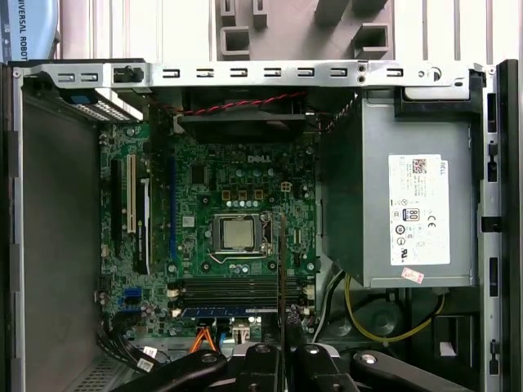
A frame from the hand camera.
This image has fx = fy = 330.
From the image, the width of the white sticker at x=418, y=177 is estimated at 4.1 cm.
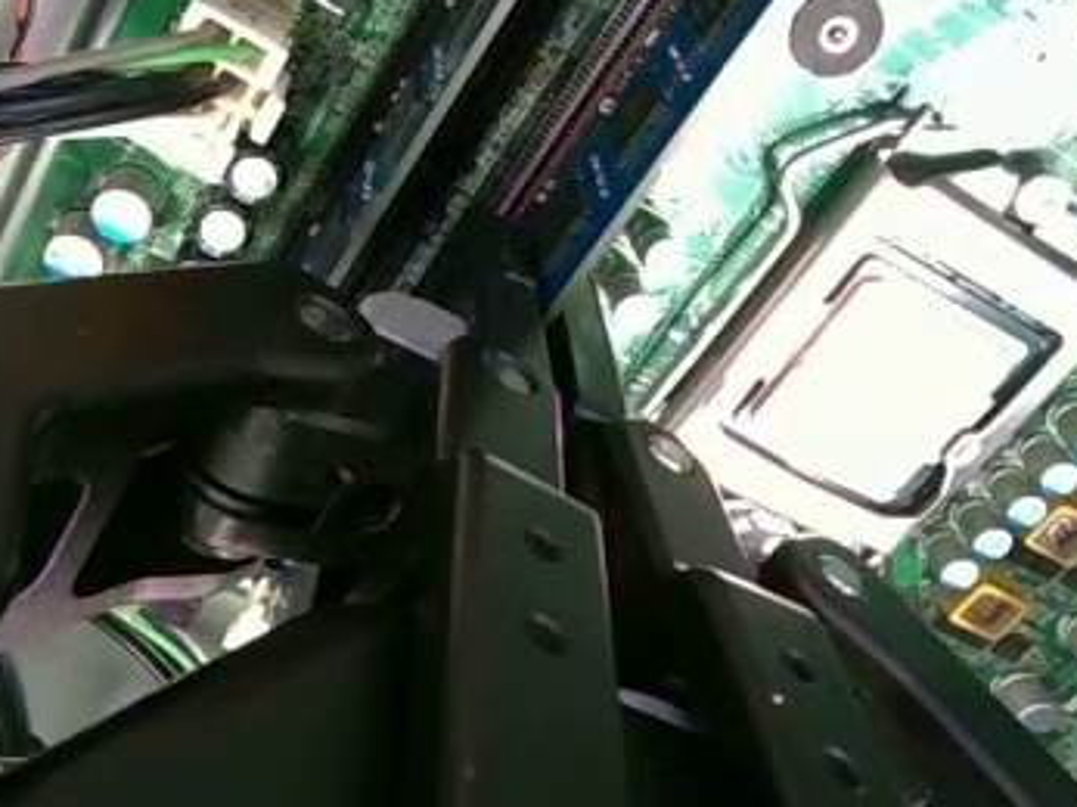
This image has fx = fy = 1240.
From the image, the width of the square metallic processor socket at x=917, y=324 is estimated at 5.4 cm.
